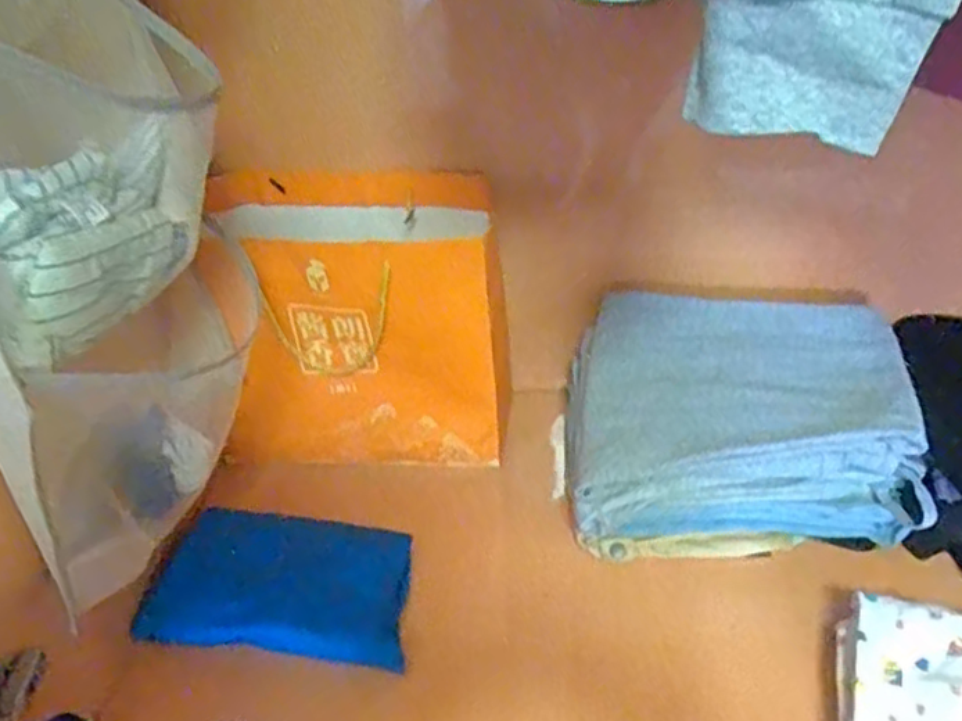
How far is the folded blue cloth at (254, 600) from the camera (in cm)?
82.7
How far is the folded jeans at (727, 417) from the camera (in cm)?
85.7
